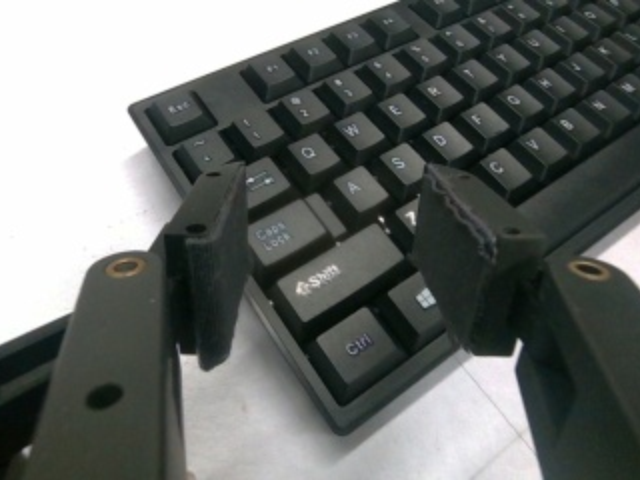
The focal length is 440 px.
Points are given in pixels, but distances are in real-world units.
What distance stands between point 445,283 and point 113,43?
7.04 inches

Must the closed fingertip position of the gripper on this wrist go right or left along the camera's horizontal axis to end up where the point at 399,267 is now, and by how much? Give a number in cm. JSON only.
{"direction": "right", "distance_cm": 2.2}

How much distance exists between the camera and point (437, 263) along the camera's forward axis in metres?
0.097

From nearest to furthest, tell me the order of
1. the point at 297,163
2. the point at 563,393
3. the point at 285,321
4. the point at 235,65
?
the point at 563,393 → the point at 285,321 → the point at 297,163 → the point at 235,65

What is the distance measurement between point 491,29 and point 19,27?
0.672 feet

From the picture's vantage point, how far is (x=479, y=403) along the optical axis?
12.6 cm

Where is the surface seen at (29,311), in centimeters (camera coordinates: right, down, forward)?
(-8.8, 2.1, 12.7)

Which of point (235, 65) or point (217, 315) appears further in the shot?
point (235, 65)

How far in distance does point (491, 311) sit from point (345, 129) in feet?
0.284

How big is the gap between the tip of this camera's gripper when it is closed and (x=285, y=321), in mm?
31

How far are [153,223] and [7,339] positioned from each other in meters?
0.054

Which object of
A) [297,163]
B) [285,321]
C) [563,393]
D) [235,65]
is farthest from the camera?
[235,65]

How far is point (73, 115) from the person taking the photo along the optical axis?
0.165m

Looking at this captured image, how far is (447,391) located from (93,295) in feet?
0.330

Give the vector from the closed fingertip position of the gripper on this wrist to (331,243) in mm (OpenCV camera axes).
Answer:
(2, 5, 22)

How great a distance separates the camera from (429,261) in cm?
10.1

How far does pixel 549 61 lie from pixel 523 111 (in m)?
0.038

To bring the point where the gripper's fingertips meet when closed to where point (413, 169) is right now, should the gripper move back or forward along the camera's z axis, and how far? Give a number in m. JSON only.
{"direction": "forward", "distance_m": 0.034}

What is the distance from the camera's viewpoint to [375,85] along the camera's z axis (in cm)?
16.3

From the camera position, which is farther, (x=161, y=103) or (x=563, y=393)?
(x=161, y=103)

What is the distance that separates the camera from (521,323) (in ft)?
0.255

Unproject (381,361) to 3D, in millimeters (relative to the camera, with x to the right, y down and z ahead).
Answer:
(16, 31, 112)

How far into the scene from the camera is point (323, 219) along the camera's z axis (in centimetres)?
13.2

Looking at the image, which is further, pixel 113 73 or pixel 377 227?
pixel 113 73

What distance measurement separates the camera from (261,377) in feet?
0.406

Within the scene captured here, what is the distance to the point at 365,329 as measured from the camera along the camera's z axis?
0.115 metres

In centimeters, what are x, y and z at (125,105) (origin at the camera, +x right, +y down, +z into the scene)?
(-7.8, -5.4, 17.1)
